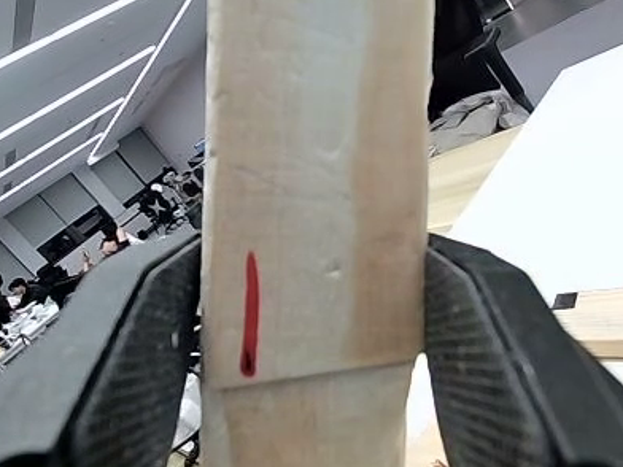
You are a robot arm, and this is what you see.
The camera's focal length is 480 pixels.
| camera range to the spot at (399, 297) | 88 mm |
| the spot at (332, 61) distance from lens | 85 mm |
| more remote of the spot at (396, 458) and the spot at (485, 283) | The spot at (396, 458) |
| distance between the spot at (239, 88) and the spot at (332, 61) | 18 mm |
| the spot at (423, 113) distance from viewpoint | 89 mm |
